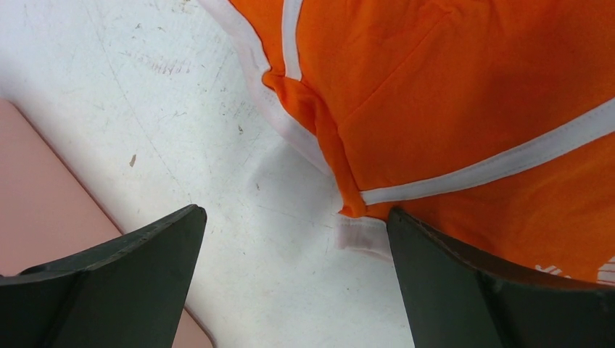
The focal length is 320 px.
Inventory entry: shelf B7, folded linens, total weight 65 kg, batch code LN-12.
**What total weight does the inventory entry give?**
The entry gives a total weight of 65 kg.

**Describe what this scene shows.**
An orange cloth with pale stripes lies crumpled on a white, speckled surface. Part of a flat pink object is visible at the left edge, and two black gripper fingers reach in from the bottom.

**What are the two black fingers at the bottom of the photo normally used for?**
They are normally used for gripping and holding objects.

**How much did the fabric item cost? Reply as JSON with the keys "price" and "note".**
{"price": null, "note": "The price can't be told from the photo."}

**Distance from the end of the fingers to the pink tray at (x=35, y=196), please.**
About 207mm.

